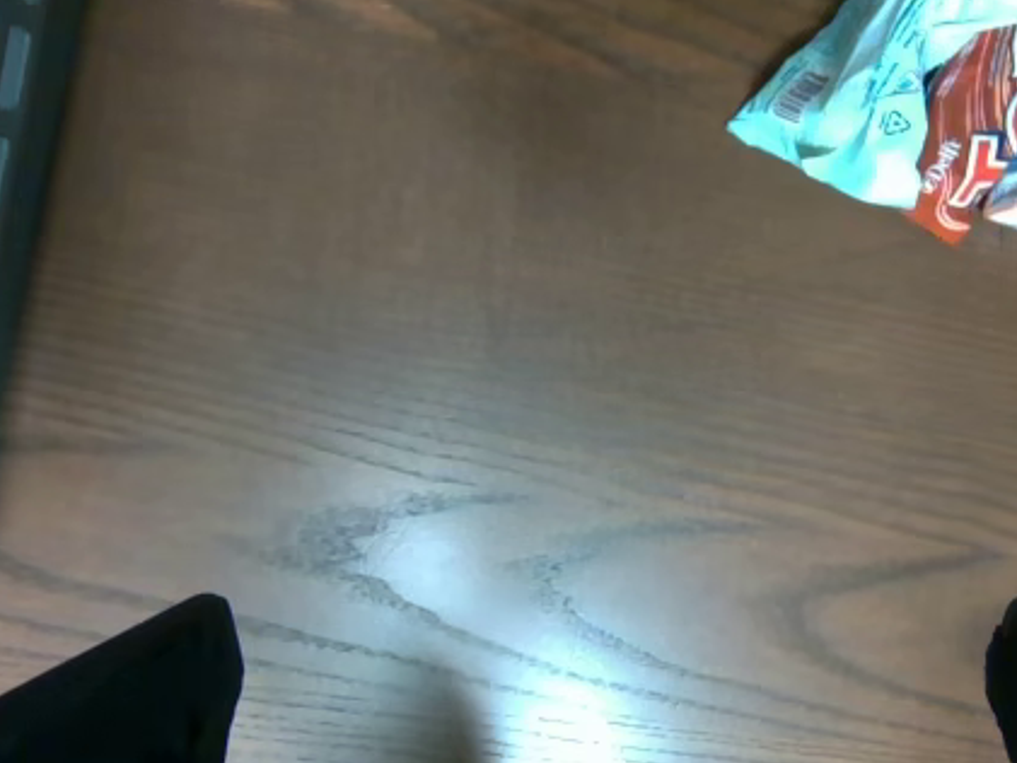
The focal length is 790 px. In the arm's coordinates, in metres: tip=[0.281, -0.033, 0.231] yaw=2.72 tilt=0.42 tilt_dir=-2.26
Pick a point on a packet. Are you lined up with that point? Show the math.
Packet: pixel (996, 80)
Going straight down, the gripper lands at: (542, 413)
Error right in the picture ≈ 0.174 m
Error up in the picture ≈ 0.136 m
Picture right, in the arm's axes = (cos(yaw), sin(yaw)) = (cos(2.72), sin(2.72)) = (-0.912, 0.409)
Picture up, in the arm's axes = (-sin(yaw), cos(yaw)) = (-0.409, -0.912)
Move = error right · picture right + error up · picture up = 0.174 · (-0.912, 0.409) + 0.136 · (-0.409, -0.912) = (-0.214, -0.053) m
Goal = tip + move = (0.281, -0.033) + (-0.214, -0.053) = (0.067, -0.086) m
Distance to move = √((-0.214)² + (-0.053)²) = 0.220 m
Lined up (within 0.02 m)? 0.220 ≥ 0.02, so no
